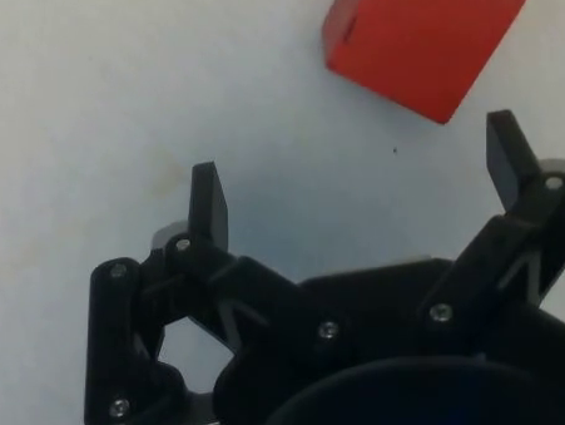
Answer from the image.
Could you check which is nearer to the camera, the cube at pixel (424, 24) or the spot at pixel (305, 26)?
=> the cube at pixel (424, 24)
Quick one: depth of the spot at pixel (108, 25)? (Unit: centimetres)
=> about 30.9 cm
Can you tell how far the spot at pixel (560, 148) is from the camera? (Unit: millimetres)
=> about 334 mm
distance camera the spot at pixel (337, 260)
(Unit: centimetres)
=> about 36.1 cm
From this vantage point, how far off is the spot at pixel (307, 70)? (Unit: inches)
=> about 12.5 in
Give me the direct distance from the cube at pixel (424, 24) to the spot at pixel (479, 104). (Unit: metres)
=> about 0.084 m
